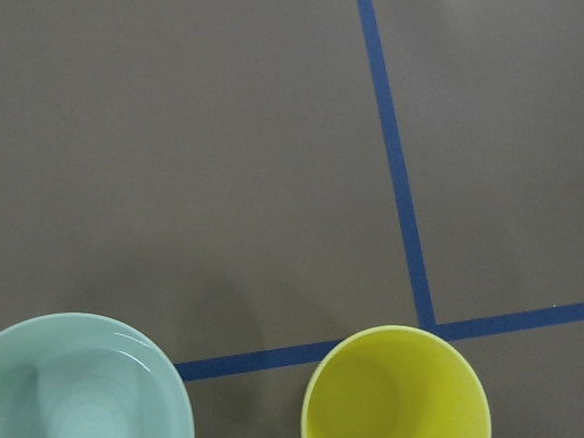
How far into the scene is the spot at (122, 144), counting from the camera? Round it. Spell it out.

Thirty-one centimetres.

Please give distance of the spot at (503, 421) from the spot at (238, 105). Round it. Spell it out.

Twenty-three centimetres.

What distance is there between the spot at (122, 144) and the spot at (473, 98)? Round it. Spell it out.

Twenty-two centimetres.

